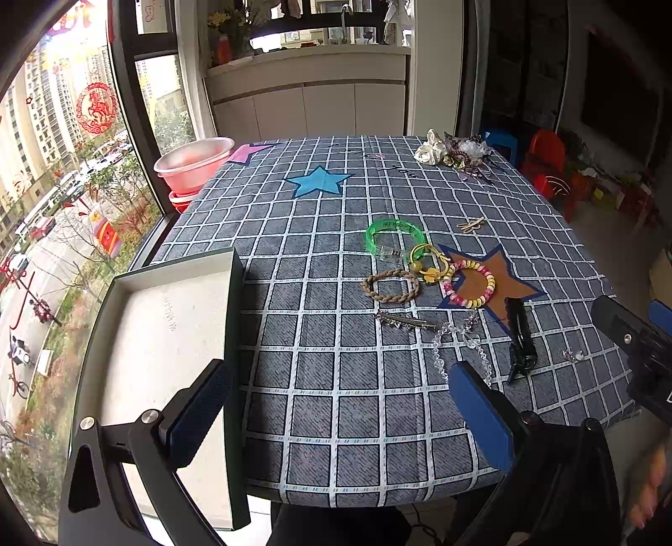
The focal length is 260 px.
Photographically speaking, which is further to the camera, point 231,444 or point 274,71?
point 274,71

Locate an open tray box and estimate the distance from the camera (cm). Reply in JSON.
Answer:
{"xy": [164, 361], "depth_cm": 22.2}

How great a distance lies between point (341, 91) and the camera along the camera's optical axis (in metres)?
1.125

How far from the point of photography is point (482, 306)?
10.15 inches

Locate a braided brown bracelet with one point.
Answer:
(391, 287)

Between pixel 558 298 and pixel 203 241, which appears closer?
pixel 558 298

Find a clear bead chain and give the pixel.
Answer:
[462,349]

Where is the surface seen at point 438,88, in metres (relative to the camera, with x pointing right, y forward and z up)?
(0.520, 0.992, 1.043)

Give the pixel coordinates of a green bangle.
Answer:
[394,235]

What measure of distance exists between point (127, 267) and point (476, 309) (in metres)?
1.252

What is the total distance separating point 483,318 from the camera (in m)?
0.247

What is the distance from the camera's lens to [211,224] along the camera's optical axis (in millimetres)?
382

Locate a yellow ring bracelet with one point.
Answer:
(426,261)

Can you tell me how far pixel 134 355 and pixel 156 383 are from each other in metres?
0.058

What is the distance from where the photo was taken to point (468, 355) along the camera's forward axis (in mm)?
223

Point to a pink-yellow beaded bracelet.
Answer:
(469, 284)

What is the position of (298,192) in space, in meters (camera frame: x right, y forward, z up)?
(-0.070, 0.422, 0.163)

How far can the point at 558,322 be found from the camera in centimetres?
23.2

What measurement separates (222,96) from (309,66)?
1.706 feet

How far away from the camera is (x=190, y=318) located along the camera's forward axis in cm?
25.8

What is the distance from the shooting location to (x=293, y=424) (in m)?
0.192

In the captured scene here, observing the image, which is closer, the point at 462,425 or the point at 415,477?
the point at 415,477

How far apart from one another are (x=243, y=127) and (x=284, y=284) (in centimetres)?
143.9
